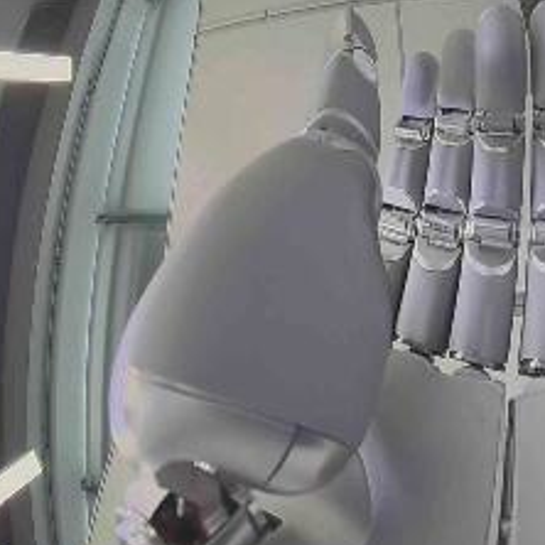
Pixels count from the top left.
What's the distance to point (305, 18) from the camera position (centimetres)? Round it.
Roughly 99 centimetres.
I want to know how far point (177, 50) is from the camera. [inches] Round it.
Roughly 68 inches.
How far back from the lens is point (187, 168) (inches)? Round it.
Roughly 48 inches.
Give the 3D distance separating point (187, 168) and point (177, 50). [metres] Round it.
Roughly 0.91 metres.
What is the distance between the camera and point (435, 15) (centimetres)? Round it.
Roughly 79 centimetres.
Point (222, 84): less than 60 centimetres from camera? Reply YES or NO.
NO.
